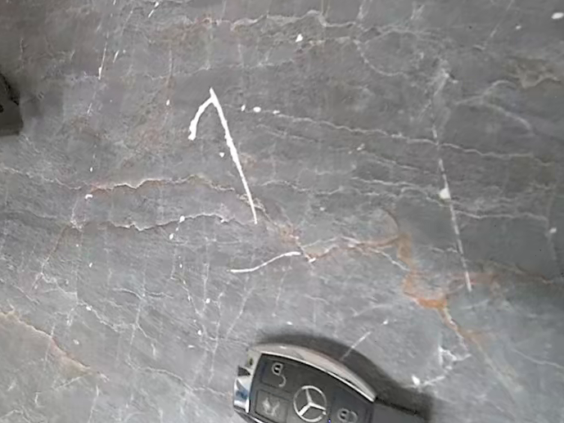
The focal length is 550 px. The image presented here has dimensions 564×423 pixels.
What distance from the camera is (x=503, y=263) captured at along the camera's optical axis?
22.4cm

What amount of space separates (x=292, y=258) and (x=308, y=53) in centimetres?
8.7

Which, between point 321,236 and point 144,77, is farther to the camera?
point 144,77

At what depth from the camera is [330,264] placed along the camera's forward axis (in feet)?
0.800

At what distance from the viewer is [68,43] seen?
0.322 metres

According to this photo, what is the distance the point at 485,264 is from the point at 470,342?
0.027 m

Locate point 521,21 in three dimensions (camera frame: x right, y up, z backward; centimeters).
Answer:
(8.4, 6.4, -24.0)

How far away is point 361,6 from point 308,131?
0.176ft

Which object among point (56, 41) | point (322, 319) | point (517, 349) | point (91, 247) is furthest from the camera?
point (56, 41)

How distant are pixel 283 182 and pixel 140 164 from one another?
0.264ft

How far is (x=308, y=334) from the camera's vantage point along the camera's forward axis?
0.789 ft

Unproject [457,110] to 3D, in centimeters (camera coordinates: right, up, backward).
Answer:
(6.4, 3.5, -24.1)

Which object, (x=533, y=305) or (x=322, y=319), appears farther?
(x=322, y=319)

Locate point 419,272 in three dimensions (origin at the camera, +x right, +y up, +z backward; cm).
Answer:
(5.0, -2.3, -23.2)

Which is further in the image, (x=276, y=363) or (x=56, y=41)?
(x=56, y=41)

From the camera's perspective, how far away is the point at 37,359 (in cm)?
28.5

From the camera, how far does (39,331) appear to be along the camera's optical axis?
288 millimetres

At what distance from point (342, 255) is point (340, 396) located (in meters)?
0.055

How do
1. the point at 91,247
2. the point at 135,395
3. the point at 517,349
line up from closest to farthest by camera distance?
1. the point at 517,349
2. the point at 135,395
3. the point at 91,247

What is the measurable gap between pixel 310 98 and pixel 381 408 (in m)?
0.127

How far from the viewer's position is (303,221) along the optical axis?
0.251 meters

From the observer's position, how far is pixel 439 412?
219 millimetres

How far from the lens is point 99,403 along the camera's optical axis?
10.47 inches
